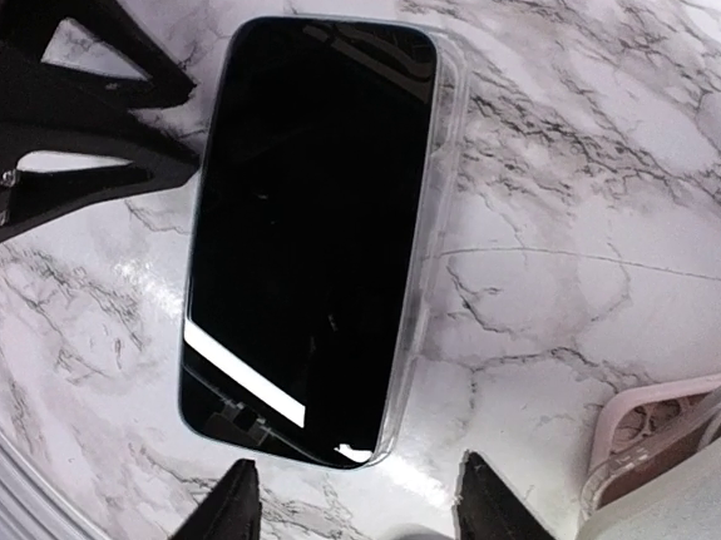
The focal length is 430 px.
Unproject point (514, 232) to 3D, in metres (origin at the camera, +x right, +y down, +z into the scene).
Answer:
(0.053, -0.013, 0.141)

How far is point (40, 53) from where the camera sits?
100 millimetres

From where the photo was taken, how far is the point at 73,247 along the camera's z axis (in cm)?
15.6

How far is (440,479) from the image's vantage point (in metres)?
0.15

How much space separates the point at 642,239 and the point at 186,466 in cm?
20.0

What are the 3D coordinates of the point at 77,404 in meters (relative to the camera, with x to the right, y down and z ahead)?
(-0.128, 0.062, 0.161)

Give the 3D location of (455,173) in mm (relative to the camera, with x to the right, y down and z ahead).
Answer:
(32, -32, 141)

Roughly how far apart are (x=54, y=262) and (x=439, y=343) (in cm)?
16.4

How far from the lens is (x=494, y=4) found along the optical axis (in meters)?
0.14

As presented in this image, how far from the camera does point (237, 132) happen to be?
131mm

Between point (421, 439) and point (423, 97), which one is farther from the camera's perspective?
point (421, 439)

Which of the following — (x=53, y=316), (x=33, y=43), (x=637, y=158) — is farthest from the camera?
(x=53, y=316)

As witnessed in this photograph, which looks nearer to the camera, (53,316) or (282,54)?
(282,54)

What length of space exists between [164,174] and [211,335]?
54 mm

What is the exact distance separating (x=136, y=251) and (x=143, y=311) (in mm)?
24

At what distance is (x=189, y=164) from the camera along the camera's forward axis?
12.5 cm

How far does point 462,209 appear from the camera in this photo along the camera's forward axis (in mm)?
142

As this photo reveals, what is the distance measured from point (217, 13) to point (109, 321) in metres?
0.13

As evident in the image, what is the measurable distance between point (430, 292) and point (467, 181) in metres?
0.04

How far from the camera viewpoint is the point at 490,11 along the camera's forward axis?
5.36 inches

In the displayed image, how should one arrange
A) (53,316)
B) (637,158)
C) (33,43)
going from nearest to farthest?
(33,43) < (637,158) < (53,316)

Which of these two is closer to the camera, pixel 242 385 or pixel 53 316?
pixel 242 385

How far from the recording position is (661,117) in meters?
0.13
